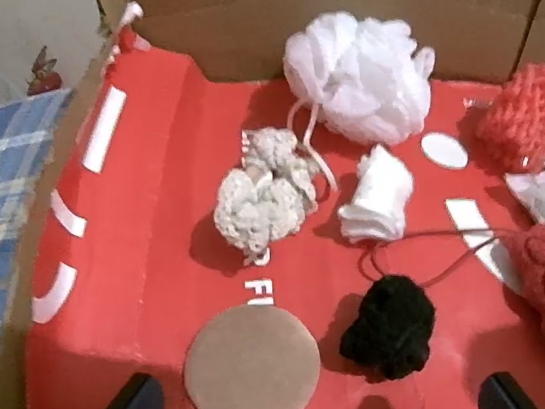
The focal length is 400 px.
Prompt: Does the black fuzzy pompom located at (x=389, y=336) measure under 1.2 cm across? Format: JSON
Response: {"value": false}

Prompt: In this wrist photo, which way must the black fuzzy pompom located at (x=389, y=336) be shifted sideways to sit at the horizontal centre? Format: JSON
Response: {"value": "left"}

